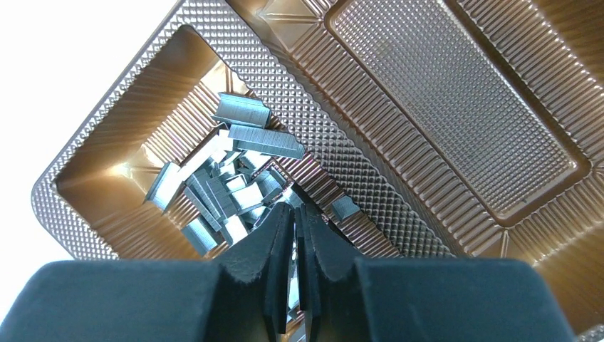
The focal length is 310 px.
Input: If you measured from the camera, would point <300, 115> or point <457, 137> be closer?
Output: Point <300, 115>
Input: What is the direct line distance between point <23, 65> and point <457, 137>?
Output: Approx. 24.2 centimeters
Input: Need the closer of point <562, 232> and point <23, 65> to the camera.
Output: Point <562, 232>
Input: distance camera point <355, 286>
Output: Approx. 3.9 centimeters
